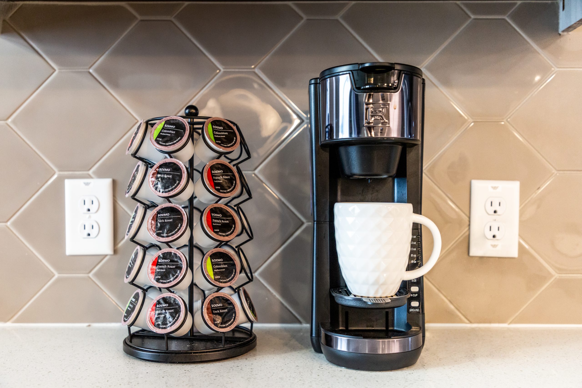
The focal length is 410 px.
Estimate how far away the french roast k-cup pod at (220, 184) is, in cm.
62.4
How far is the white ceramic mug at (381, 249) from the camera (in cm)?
55.4
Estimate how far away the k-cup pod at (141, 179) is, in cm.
63.8
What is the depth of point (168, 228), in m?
0.605
